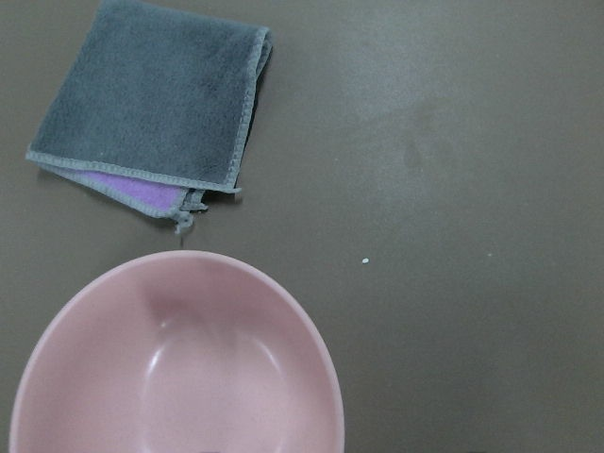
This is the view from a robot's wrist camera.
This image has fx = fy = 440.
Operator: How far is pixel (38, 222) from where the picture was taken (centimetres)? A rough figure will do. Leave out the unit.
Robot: 27
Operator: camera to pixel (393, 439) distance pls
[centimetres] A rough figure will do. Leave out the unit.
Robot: 21
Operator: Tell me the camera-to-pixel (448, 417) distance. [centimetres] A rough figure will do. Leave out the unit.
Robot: 21
